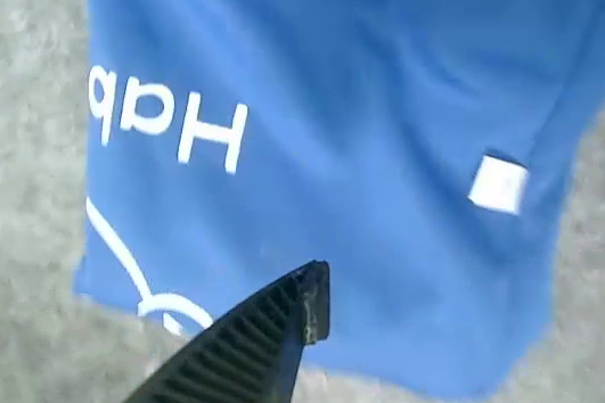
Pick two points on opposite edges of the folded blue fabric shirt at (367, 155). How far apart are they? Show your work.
Actual size ≈ 16.5 cm
Edge pixels: (87, 147), (571, 162)
Apparent size = sqrt((571 - 87)^2 + (162 - 147)^2) = 484 px
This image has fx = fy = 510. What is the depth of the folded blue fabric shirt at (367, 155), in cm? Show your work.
Distance from the camera = focal length * actual size / apparent size = 510 * 16.5 / 484 = 17.4 cm
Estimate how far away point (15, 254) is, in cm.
19.6
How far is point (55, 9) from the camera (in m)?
0.160
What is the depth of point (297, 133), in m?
0.172
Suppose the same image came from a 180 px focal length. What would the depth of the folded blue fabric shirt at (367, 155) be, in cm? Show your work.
Distance from the camera = focal length * actual size / apparent size = 180 * 16.5 / 484 = 6.1 cm
